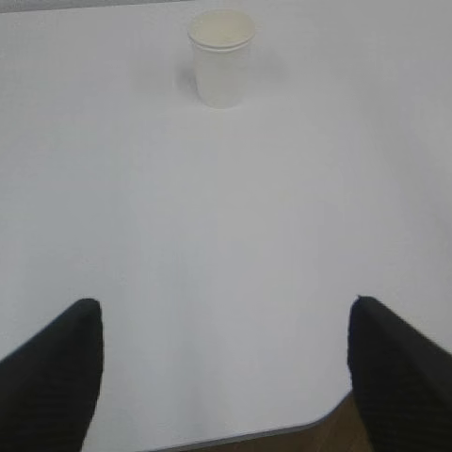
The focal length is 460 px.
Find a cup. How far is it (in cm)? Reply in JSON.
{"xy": [220, 33], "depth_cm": 51.6}
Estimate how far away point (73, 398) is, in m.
0.095
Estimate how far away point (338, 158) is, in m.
0.492
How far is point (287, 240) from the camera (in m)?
0.427
